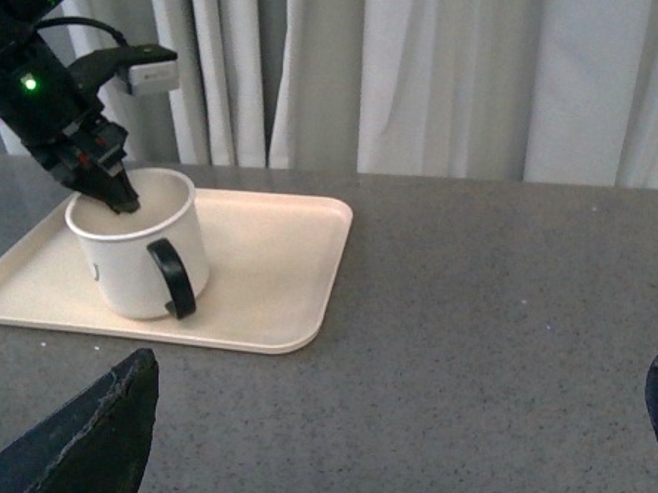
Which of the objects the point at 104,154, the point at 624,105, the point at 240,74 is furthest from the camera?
the point at 240,74

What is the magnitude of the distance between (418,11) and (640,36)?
0.679 feet

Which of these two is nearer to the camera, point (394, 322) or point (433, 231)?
point (394, 322)

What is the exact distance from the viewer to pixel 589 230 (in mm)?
574

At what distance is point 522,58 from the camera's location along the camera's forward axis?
60.5 centimetres

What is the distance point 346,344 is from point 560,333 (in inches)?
6.56

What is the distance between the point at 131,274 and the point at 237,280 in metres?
0.10

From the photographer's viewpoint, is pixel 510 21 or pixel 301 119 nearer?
pixel 510 21

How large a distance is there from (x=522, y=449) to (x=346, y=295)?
19.3 centimetres

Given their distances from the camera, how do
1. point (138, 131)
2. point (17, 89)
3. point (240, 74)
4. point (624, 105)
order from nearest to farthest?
point (17, 89) → point (624, 105) → point (240, 74) → point (138, 131)

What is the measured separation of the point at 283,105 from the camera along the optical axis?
2.170ft

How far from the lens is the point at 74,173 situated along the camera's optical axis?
41.7cm

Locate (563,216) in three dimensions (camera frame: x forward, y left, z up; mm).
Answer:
(598, -243, 31)

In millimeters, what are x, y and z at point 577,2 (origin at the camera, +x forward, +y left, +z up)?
(532, -231, 227)

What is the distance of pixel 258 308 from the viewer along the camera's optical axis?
0.49 metres

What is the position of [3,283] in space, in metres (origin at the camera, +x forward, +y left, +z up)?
(0.532, 0.287, -0.033)

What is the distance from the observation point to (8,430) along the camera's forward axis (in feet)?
1.30

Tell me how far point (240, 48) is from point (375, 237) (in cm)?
25.2

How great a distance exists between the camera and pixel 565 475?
34.7cm

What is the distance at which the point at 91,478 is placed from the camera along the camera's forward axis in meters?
0.08

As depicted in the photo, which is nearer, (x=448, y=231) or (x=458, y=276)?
(x=458, y=276)

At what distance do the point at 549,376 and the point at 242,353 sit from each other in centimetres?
22.4

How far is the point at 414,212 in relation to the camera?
0.62 meters
